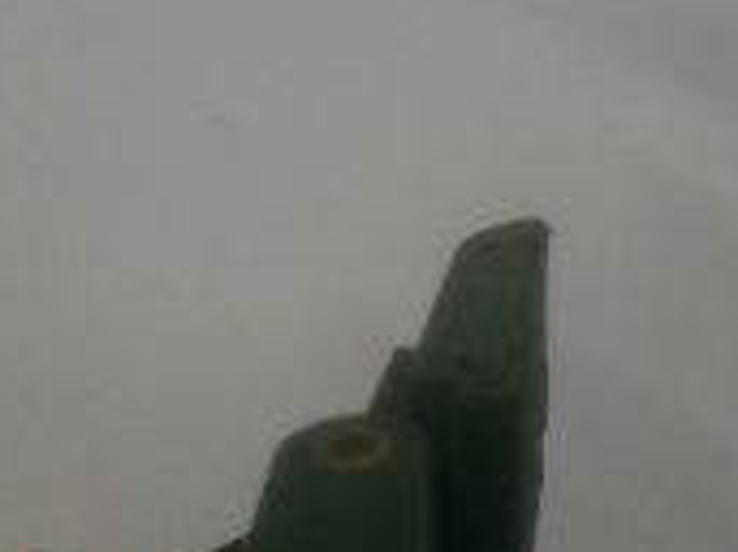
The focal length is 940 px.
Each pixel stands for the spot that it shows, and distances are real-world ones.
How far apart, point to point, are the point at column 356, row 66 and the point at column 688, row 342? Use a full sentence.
The actual distance between the point at column 356, row 66 and the point at column 688, row 342 is close to 83 millimeters.
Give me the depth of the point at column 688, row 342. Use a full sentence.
The scene depth at the point at column 688, row 342 is 153 millimeters.
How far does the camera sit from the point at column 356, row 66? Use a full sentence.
From the lens, the point at column 356, row 66 is about 185 millimeters away.
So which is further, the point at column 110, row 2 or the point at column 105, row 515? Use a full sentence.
Looking at the point at column 110, row 2 and the point at column 105, row 515, the one further back is the point at column 110, row 2.
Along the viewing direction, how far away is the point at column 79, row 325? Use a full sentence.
The point at column 79, row 325 is at a depth of 181 millimeters.
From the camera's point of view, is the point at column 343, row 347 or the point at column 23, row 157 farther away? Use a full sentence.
Of the point at column 23, row 157 and the point at column 343, row 347, the camera is farther from the point at column 23, row 157.
